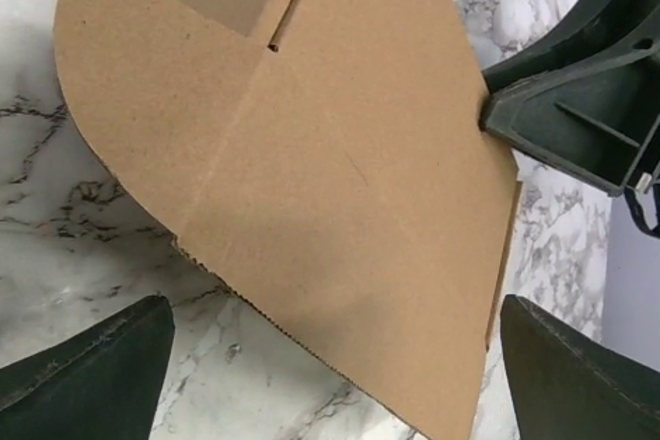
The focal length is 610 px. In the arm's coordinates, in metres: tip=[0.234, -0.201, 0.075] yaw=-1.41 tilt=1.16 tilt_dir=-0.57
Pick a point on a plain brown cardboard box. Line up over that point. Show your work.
Plain brown cardboard box: at (272, 84)
Going straight down, the gripper lands at: (321, 306)
Offset right in the picture ≈ -0.017 m
Offset up in the picture ≈ 0.051 m
Picture right, in the arm's axes = (cos(yaw), sin(yaw)) = (cos(-1.41), sin(-1.41)) = (0.160, -0.987)
Picture up, in the arm's axes = (-sin(yaw), cos(yaw)) = (0.987, 0.160)
Move = offset right * picture right + offset up * picture up = -0.017 * (0.160, -0.987) + 0.051 * (0.987, 0.160) = (0.048, 0.025) m
Goal = tip + move = (0.234, -0.201) + (0.048, 0.025) = (0.282, -0.176) m
Length of the move = sqrt(0.048^2 + 0.025^2) = 0.054 m
Lined up before the move (within 0.02 m)? 0.054 >= 0.02, so no
